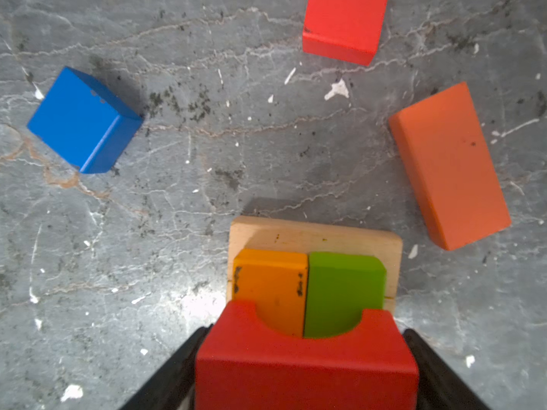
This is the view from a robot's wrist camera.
Suppose the image is rotated 180 degrees. Which of the tower @ (313, 237) or the red arch @ (304, 376) would end up nearer the bottom edge? -> The tower
Once the picture is rotated 180 degrees, which would have the smaller top-origin y pixel value, the tower @ (313, 237) or the red arch @ (304, 376)? -> The red arch
